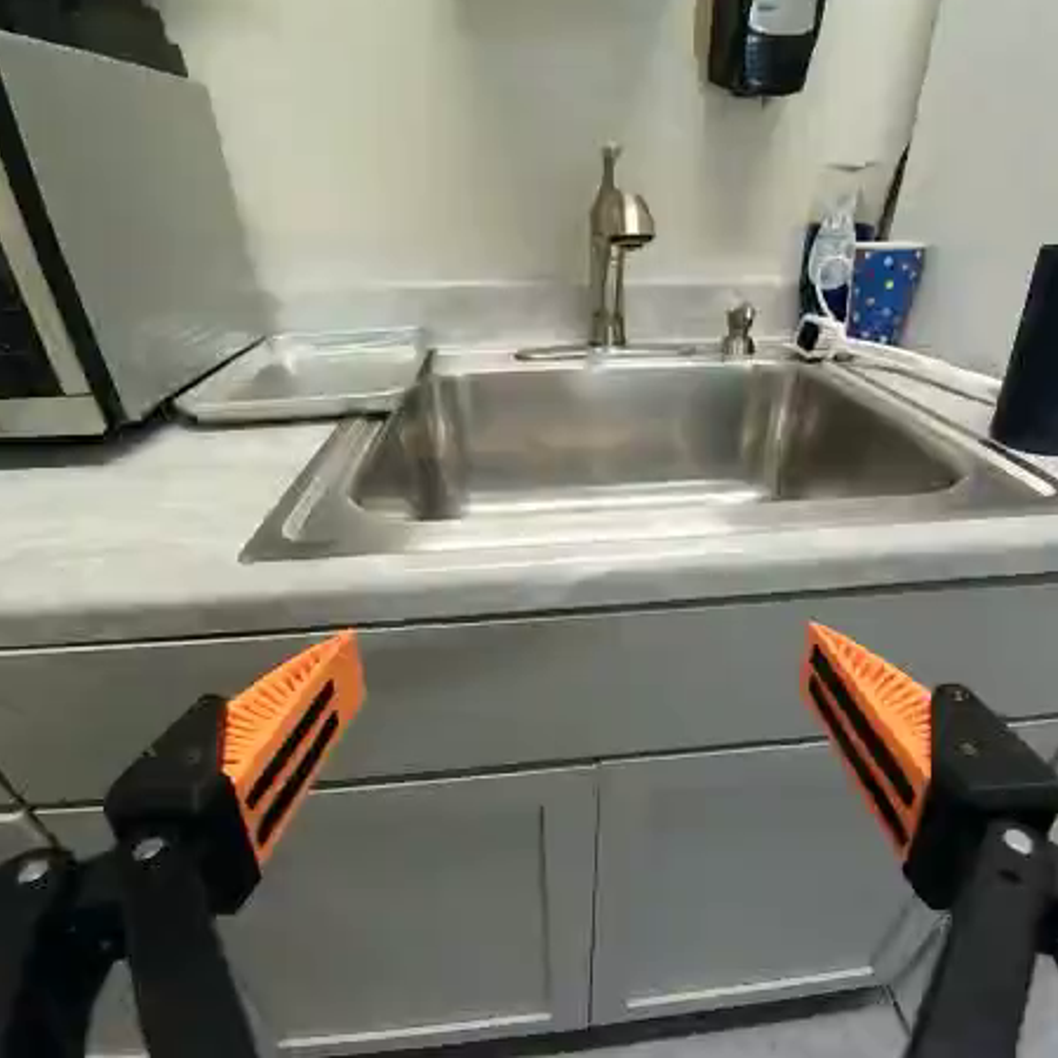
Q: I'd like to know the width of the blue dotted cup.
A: 3.1 inches.
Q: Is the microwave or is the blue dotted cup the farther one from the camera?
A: The blue dotted cup.
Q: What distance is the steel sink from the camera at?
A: 31.8 inches.
